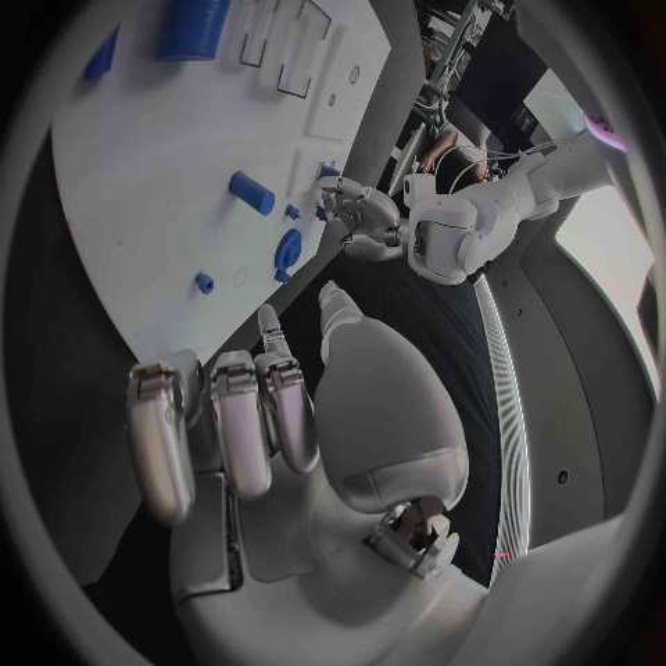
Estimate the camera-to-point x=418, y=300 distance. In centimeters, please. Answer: Somewhere near 142.8 centimeters.
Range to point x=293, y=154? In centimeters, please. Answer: About 17.4 centimeters from the camera.
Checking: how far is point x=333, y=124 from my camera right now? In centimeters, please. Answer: I'd say 18.7 centimeters.
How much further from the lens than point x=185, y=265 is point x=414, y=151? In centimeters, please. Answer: By about 114.8 centimeters.
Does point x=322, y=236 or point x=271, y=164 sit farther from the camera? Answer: point x=322, y=236
